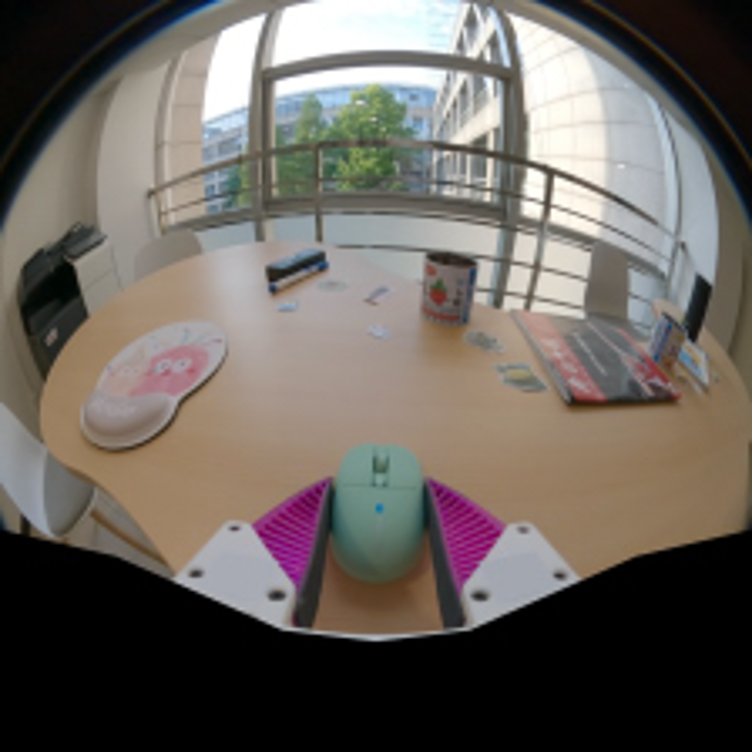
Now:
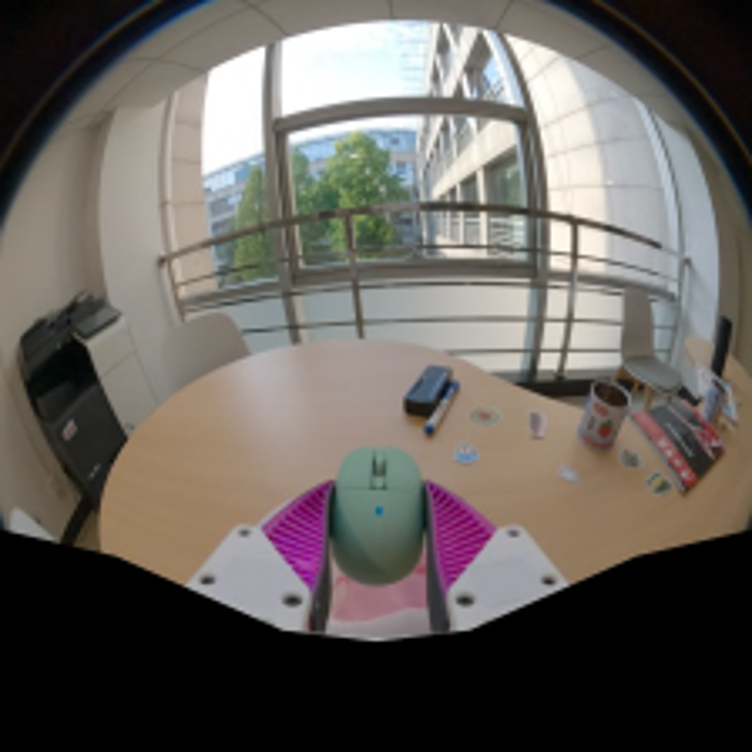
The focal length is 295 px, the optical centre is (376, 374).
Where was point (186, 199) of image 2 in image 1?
[183, 139]
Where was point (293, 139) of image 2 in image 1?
[282, 85]
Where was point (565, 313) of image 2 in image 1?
[533, 260]
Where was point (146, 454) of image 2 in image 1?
[93, 325]
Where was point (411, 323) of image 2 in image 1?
[371, 251]
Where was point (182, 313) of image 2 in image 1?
[164, 236]
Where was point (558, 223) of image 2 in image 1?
[533, 171]
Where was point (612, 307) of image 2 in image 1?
[589, 265]
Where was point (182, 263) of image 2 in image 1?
[171, 194]
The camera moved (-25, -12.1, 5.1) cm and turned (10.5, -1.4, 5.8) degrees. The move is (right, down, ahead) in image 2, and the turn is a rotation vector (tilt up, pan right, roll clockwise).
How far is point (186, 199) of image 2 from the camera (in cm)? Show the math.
In image 1: (183, 139)
Lens distortion: too large to triangulate
Estimated depth ≈ 143.2 cm
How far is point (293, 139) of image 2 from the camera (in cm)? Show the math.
In image 1: (282, 85)
Lens distortion: too large to triangulate
Estimated depth ≈ 123.5 cm
